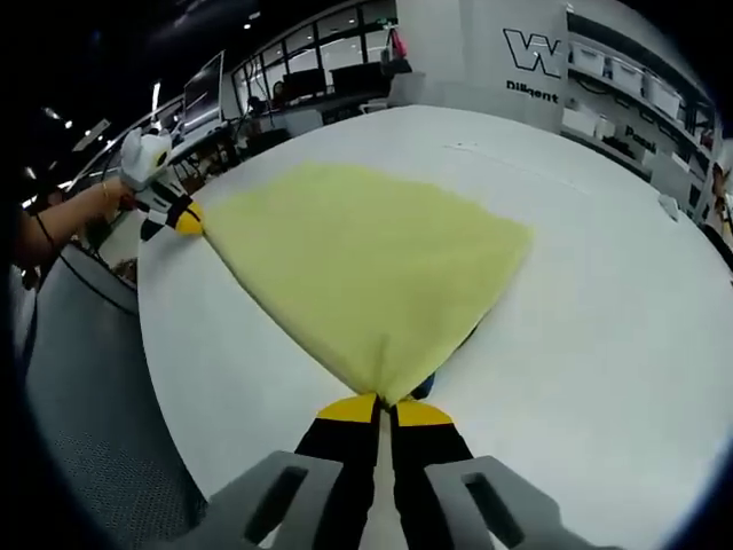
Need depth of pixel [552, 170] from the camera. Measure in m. 0.412 m
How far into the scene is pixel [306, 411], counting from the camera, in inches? 4.9 in
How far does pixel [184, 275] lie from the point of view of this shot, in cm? 21.7 cm
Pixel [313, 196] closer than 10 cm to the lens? no
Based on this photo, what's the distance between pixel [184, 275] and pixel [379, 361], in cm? 25.0 cm
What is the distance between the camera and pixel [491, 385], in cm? 12.8 cm
